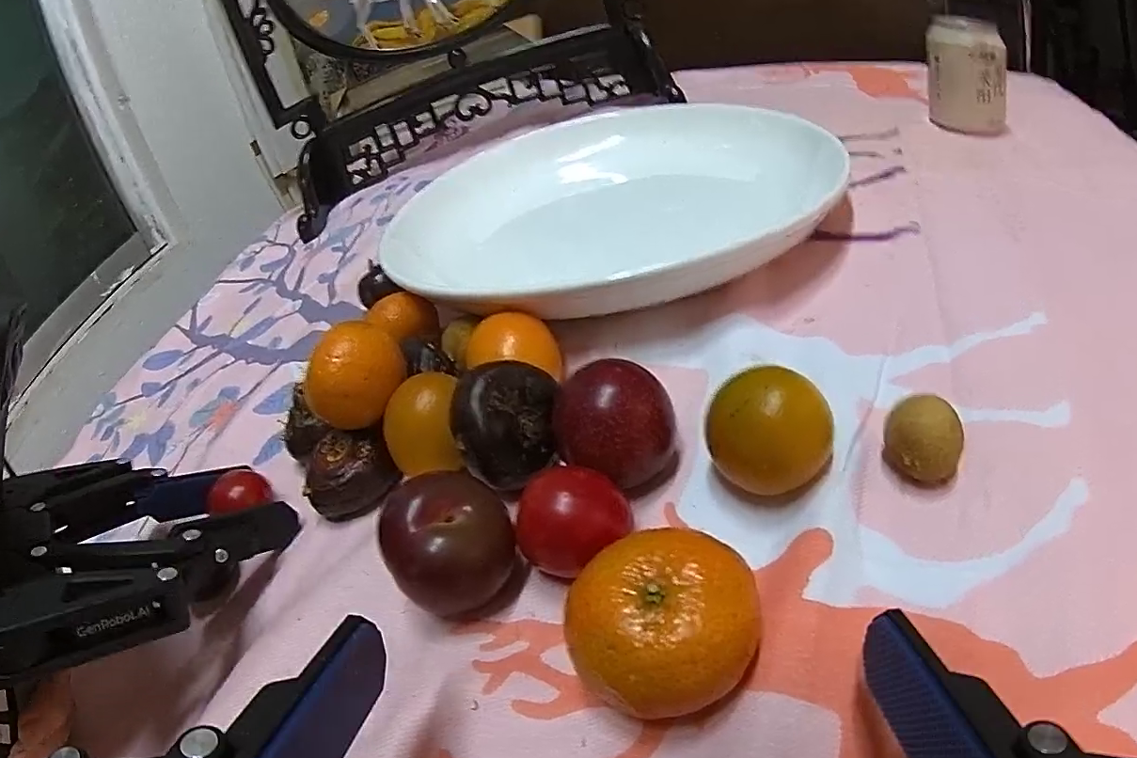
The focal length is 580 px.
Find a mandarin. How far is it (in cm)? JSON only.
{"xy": [661, 623], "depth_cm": 11.5}
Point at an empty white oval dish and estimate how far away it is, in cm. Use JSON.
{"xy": [617, 216], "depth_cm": 30.5}
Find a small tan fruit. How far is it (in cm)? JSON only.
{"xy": [924, 439], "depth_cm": 14.6}
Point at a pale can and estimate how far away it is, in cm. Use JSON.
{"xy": [970, 75], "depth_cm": 29.6}
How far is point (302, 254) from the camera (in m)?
0.457
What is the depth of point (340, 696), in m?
0.091
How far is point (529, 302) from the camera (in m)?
0.211
